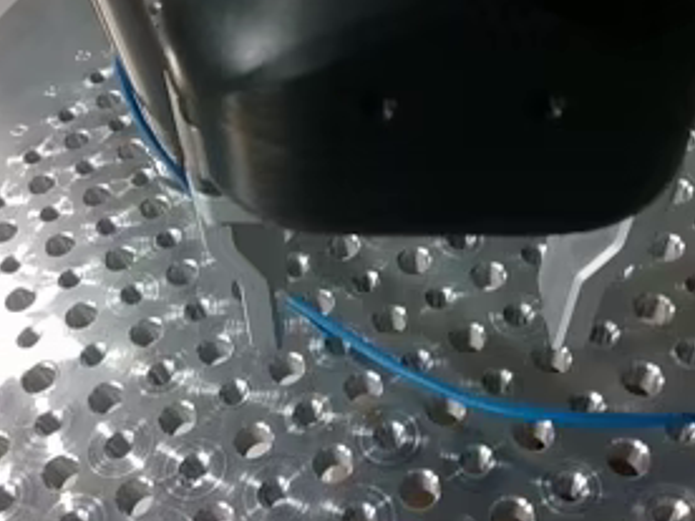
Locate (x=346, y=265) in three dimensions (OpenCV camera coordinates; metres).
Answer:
(0.000, 0.001, 0.204)

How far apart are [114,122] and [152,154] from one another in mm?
24

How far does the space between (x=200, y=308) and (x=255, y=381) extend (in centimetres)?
2.9

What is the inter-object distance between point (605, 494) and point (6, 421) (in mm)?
141

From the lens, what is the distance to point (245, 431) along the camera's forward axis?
0.177 m

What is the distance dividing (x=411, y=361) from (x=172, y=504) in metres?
0.064

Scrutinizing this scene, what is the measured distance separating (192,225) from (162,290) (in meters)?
0.024

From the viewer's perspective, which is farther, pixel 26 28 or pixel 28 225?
pixel 26 28

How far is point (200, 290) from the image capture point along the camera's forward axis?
20.5 cm

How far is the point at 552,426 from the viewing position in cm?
16.7

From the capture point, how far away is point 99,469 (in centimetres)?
17.6

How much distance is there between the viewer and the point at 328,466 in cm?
16.9

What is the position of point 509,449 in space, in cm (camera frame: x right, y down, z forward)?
(3.6, 4.1, 16.5)

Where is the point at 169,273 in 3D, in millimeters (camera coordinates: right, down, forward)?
(-49, 4, 211)

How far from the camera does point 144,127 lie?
0.217 meters

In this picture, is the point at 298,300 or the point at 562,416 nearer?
the point at 562,416

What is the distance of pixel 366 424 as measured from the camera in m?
0.174

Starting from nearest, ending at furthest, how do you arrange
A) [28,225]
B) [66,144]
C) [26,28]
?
1. [28,225]
2. [66,144]
3. [26,28]

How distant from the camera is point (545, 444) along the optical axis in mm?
171

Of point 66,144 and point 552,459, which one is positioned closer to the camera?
point 552,459

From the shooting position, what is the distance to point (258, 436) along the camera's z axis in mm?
176

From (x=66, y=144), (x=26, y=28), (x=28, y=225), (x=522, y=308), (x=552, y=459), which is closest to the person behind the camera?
(x=552, y=459)

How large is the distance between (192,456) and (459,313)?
7.3 cm
